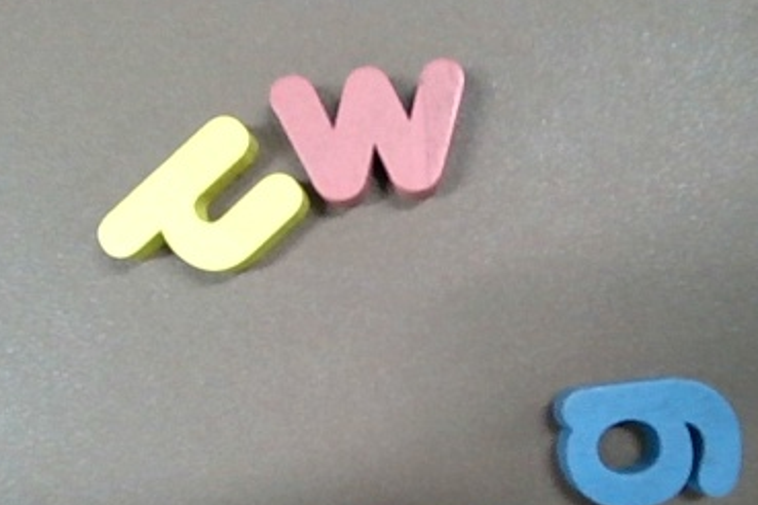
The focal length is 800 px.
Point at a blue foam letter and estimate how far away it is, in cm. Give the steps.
Position in the image: (689, 419)
Edge pixels: (557, 453), (741, 435)
Apparent size = sqrt((741 - 557)^2 + (453 - 435)^2) = 185 px
Actual size ≈ 3.4 cm
Distance = focal length * actual size / apparent size = 800 * 3.4 / 185 = 14.7 cm
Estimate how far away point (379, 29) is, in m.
0.15
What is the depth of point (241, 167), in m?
0.15
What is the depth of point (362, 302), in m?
0.15
